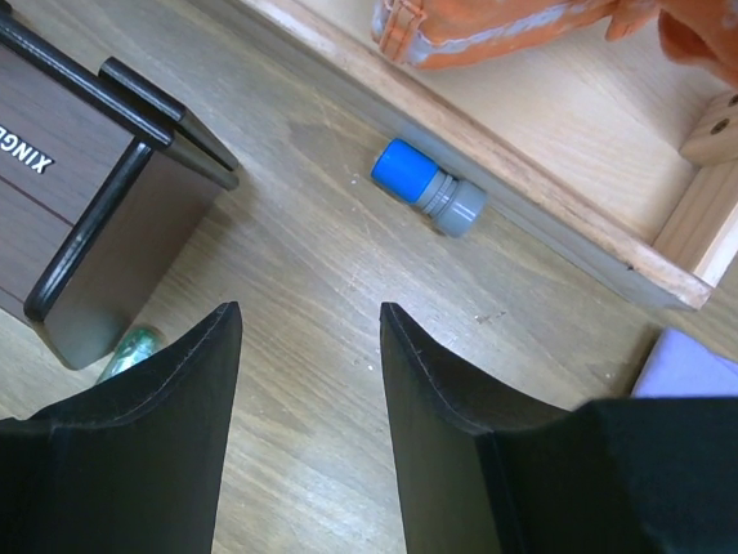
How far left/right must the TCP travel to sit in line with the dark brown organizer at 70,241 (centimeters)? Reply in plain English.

Measured sideways from the fingers, the position of the dark brown organizer at 70,241 is 8.1 centimeters to the left.

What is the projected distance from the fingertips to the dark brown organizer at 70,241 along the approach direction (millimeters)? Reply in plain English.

Measured along the approach axis, the fingertips are short of the dark brown organizer at 70,241 by 30 millimeters.

